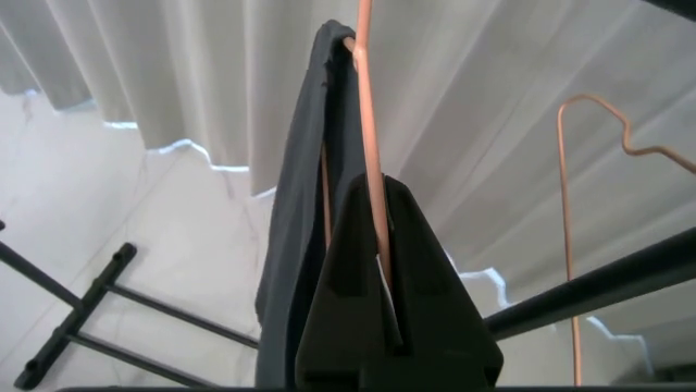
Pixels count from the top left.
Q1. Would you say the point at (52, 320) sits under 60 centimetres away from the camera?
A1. No

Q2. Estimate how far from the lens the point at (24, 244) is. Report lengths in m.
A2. 1.00 metres

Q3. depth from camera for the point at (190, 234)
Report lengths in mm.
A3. 1134 millimetres

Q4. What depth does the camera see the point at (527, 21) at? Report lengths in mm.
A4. 603 millimetres

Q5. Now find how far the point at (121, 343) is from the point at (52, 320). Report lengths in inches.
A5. 8 inches

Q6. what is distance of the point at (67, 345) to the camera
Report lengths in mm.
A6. 901 millimetres

